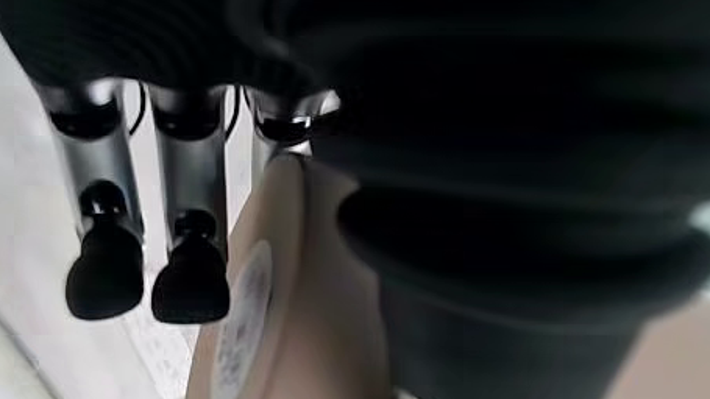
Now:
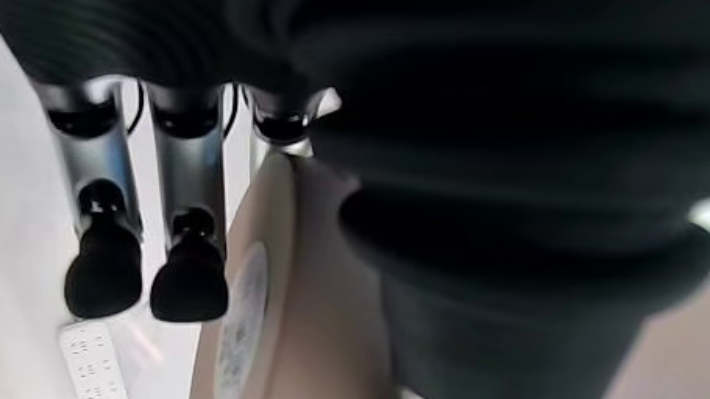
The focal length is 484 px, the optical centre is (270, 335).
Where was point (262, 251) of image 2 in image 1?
on the gripper
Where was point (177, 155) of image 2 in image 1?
on the gripper
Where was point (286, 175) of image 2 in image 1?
on the gripper
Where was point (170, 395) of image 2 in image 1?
hidden
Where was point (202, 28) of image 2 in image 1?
on the gripper
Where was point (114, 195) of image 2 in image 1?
on the gripper
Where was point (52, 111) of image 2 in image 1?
on the gripper
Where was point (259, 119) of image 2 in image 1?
on the gripper
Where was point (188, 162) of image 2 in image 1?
on the gripper
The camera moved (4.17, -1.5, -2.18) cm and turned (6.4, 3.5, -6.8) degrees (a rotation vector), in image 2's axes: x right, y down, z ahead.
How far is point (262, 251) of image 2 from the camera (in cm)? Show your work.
Match in image 1: it moves with the camera, so can't triangulate
Depth by eye ≈ 10.7 cm
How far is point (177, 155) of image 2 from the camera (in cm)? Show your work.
Match in image 1: it moves with the camera, so can't triangulate
Depth by eye ≈ 11.3 cm
